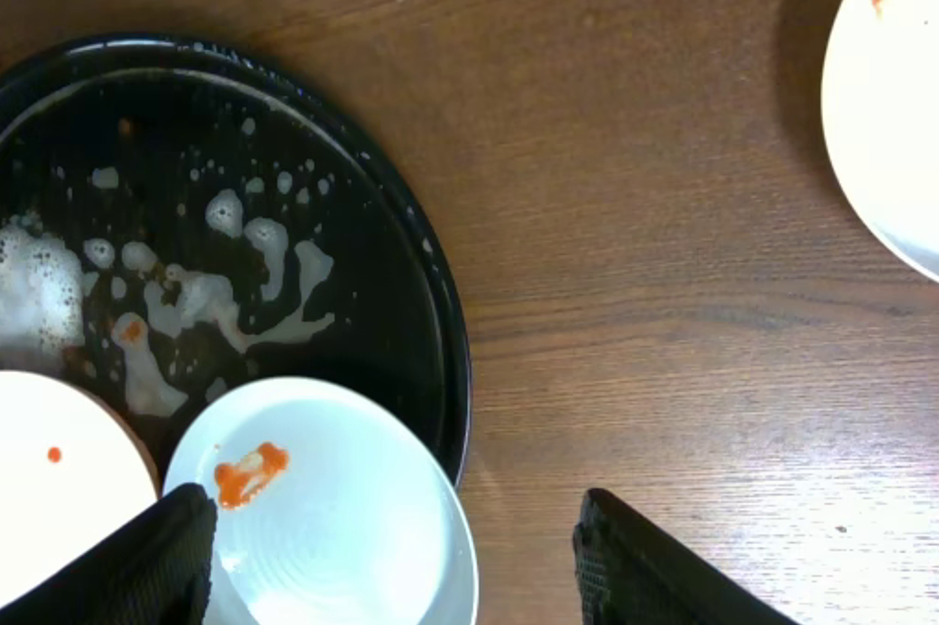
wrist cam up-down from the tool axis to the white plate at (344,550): 0.194 m down
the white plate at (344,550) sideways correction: 0.026 m to the left
